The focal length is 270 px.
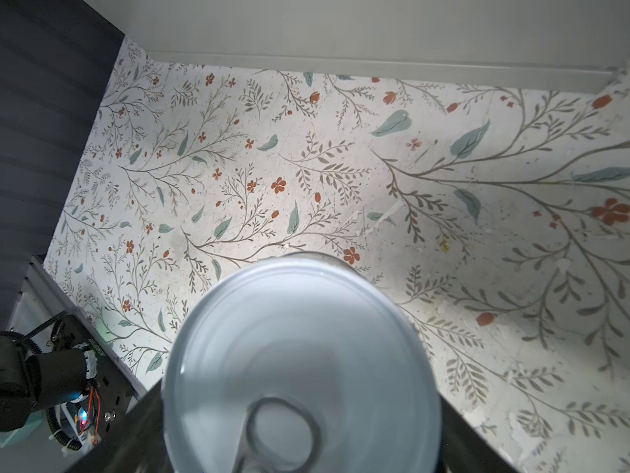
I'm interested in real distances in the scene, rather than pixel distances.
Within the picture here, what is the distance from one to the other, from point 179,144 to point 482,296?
380 millimetres

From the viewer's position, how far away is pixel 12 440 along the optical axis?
37.2 cm

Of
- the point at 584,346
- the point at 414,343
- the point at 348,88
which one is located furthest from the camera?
the point at 348,88

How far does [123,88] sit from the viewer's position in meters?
0.442

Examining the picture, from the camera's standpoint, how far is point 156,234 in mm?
346

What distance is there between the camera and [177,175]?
346mm

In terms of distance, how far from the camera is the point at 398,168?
0.756ft

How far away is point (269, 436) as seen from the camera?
71 mm

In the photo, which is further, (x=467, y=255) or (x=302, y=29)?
(x=302, y=29)

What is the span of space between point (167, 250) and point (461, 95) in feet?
1.149

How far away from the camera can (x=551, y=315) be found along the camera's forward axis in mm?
179

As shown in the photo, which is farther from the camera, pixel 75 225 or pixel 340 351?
pixel 75 225

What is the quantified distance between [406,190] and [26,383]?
0.448 m

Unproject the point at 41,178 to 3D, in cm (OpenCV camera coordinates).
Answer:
(-52.9, -10.5, 46.9)

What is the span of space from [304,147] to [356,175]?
0.065 m

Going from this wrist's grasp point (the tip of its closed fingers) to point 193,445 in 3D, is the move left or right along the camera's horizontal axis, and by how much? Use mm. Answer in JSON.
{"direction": "left", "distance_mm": 24}

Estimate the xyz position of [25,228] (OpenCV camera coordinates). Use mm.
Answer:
(-567, -15, 472)

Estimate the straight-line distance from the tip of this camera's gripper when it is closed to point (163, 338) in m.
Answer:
0.286

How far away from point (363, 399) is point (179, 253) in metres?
0.312

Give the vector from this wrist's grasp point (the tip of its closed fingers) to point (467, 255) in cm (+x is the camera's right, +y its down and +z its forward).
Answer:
(11.8, -3.6, 10.7)

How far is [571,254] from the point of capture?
0.590 feet

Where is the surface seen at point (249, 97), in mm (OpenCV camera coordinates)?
(-81, -159, 314)

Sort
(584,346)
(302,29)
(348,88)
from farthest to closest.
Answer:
1. (348,88)
2. (302,29)
3. (584,346)

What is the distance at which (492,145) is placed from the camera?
0.206 meters

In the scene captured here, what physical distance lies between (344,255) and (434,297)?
0.247 ft

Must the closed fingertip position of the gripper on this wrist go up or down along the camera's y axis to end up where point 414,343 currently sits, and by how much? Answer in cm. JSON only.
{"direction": "up", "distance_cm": 2.3}

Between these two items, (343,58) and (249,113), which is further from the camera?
(249,113)
